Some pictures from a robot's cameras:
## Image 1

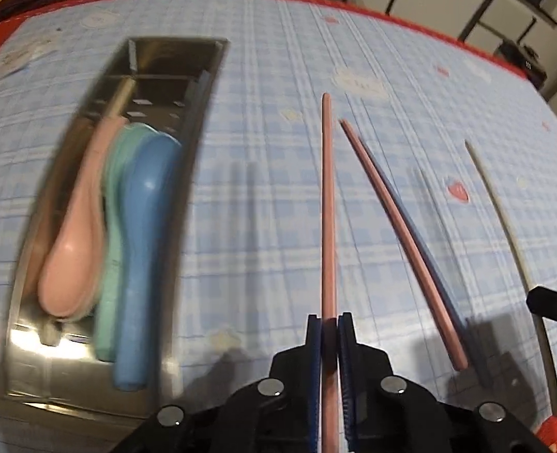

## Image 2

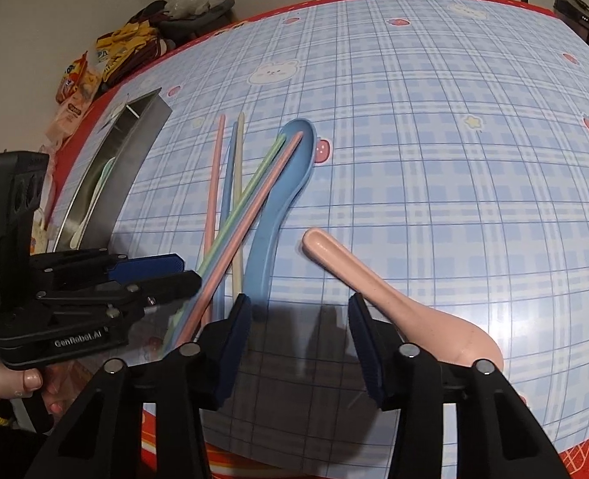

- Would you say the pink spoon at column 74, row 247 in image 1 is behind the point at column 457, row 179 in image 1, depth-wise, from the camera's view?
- No.
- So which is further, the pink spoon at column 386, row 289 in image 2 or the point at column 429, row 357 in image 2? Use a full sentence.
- Between the pink spoon at column 386, row 289 in image 2 and the point at column 429, row 357 in image 2, the greater distance from the camera belongs to the pink spoon at column 386, row 289 in image 2.
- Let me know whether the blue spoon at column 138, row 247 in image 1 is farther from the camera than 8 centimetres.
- Yes.
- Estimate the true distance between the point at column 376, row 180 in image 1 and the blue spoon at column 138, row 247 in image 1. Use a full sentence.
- The actual distance between the point at column 376, row 180 in image 1 and the blue spoon at column 138, row 247 in image 1 is close to 17.7 centimetres.
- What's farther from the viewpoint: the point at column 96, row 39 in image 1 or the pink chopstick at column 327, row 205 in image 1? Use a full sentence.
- Comparing how far the point at column 96, row 39 in image 1 and the pink chopstick at column 327, row 205 in image 1 are from the camera, the farther is the point at column 96, row 39 in image 1.
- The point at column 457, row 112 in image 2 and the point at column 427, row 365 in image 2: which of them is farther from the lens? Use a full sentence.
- Between the point at column 457, row 112 in image 2 and the point at column 427, row 365 in image 2, the more distant from the lens is the point at column 457, row 112 in image 2.
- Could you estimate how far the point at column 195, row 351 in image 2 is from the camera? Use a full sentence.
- The depth at the point at column 195, row 351 in image 2 is 7.7 centimetres.
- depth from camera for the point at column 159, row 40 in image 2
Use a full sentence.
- The distance between the lens and the point at column 159, row 40 in image 2 is 66.8 centimetres.
